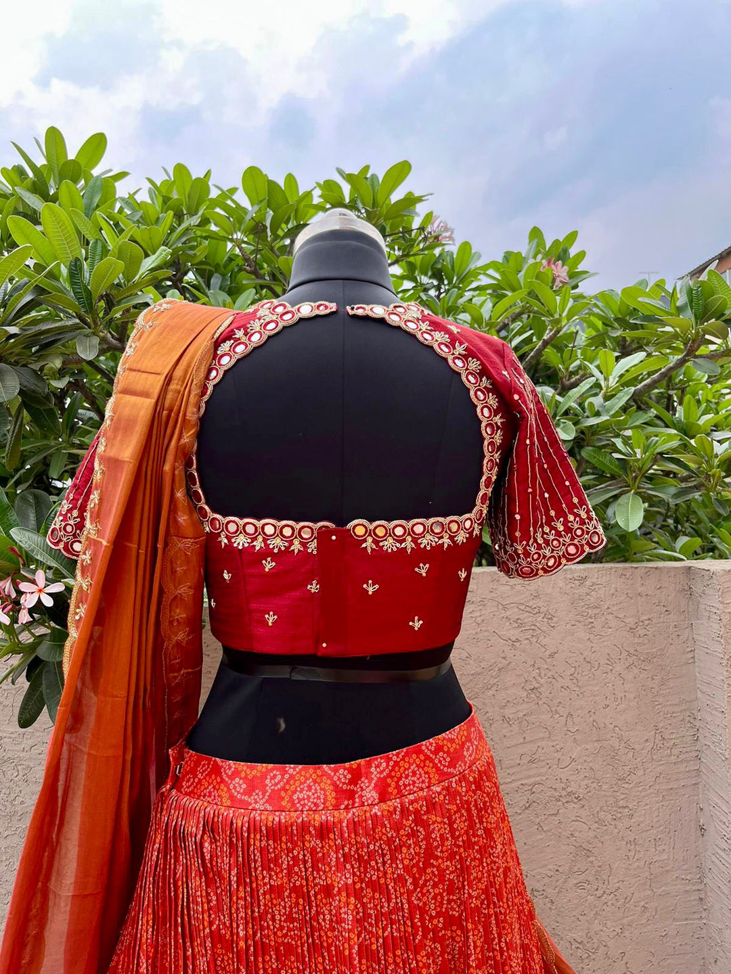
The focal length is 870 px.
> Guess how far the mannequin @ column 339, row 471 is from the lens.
approx. 0.948 meters
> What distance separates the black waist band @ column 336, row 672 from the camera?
approx. 0.964 meters
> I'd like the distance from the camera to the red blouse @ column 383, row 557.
approx. 0.960 meters
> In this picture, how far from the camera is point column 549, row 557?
approx. 1.079 meters
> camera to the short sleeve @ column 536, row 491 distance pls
approx. 1.068 meters
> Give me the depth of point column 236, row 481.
approx. 0.956 meters
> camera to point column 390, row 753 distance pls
approx. 0.970 meters
